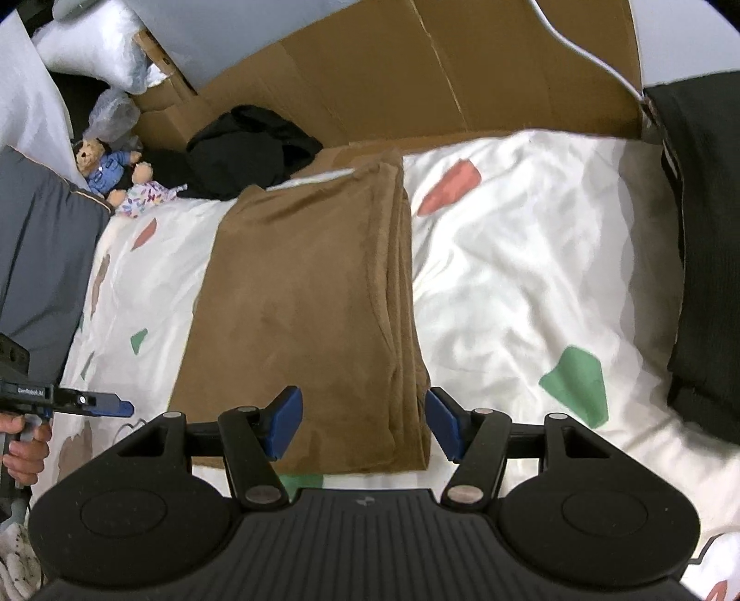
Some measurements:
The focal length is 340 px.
Between pixel (512, 137) and pixel (279, 161), what's the distance? (in millimetres) Roughly is fine.
=> It comes to 373 mm.
Quick one: pixel (248, 189) or pixel (497, 106), which is farther out from the camera?
=> Pixel (248, 189) lies farther out.
Please report the distance between the lens and pixel (512, 137). (in millimetres) Roughly is fine.
=> I'd estimate 310 mm.
Looking at this photo, is pixel (518, 370) or pixel (279, 161) farther from where the picture was taken?
=> Pixel (279, 161) is farther.
